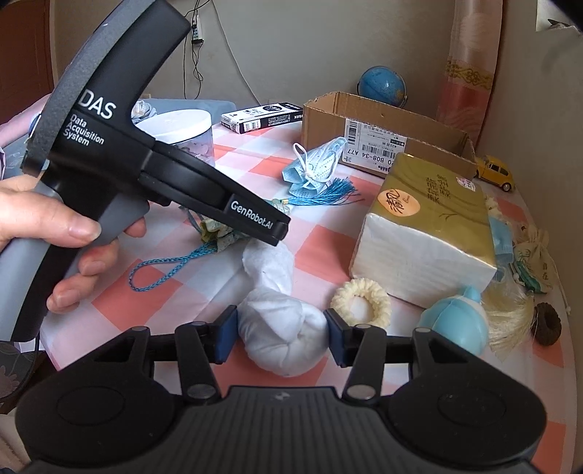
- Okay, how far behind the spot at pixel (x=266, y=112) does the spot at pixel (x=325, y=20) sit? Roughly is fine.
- 471 millimeters
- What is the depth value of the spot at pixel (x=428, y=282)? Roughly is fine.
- 163 millimeters
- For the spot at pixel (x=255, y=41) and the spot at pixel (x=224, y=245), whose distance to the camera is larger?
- The spot at pixel (x=255, y=41)
